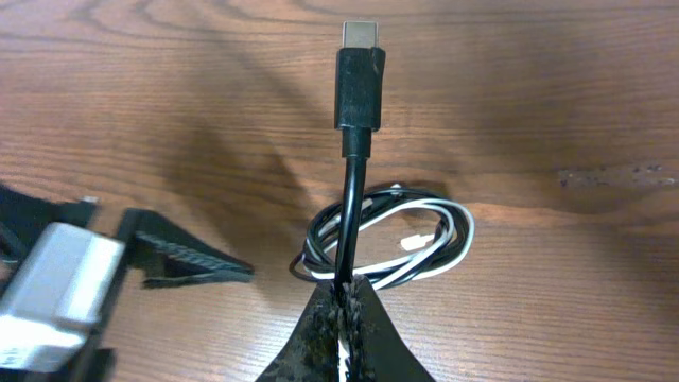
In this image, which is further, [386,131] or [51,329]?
[386,131]

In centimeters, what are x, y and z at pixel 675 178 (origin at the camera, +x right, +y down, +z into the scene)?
(27.0, -0.9, 27.2)

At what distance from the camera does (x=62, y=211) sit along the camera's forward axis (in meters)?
0.132

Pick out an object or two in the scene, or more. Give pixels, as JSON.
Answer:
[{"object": "cables", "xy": [415, 243]}, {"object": "white cord", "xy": [440, 239]}, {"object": "black cord", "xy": [355, 202]}]

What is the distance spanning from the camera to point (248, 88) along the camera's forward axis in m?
0.368

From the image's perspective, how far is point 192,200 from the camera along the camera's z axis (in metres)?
0.355

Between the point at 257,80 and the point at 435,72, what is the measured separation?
18.4 centimetres

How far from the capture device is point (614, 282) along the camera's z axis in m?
0.267

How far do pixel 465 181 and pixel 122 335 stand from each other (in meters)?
0.365

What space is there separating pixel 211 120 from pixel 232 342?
226mm

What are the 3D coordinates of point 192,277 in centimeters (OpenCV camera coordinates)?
(-10.0, 6.1, 24.0)

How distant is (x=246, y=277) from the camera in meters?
0.243

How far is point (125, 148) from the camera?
0.385 m

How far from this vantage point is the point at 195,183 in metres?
0.359

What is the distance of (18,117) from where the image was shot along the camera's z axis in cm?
42.7

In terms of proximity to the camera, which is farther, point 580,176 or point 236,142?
point 236,142

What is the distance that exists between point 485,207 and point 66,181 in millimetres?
451
